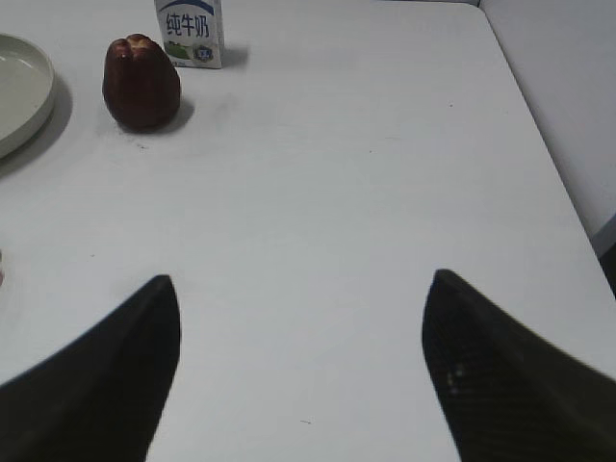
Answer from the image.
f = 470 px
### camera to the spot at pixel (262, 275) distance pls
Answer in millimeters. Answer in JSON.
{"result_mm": 351}

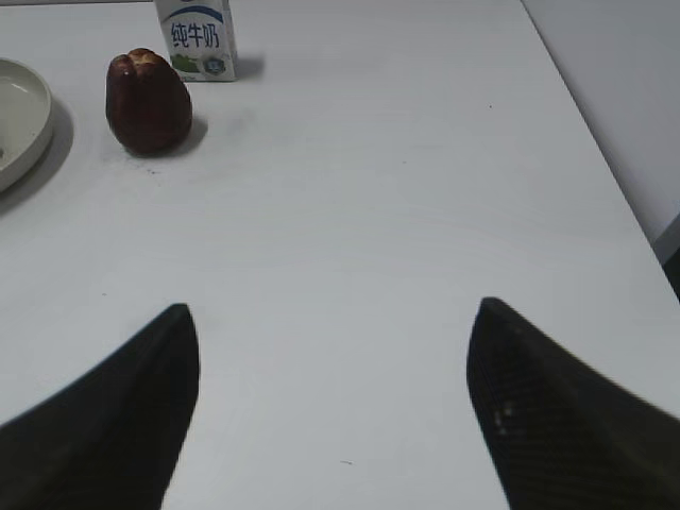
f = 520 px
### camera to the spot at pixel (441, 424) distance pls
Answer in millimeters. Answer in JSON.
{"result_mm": 301}

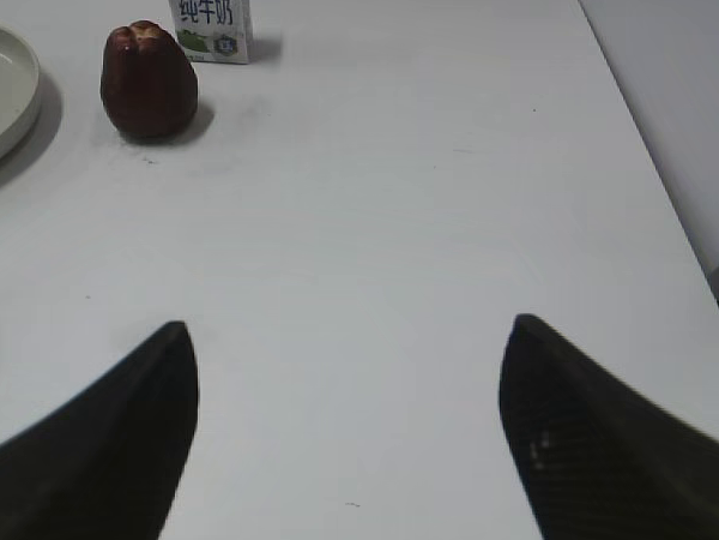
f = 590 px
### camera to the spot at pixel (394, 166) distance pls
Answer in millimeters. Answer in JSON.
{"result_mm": 442}

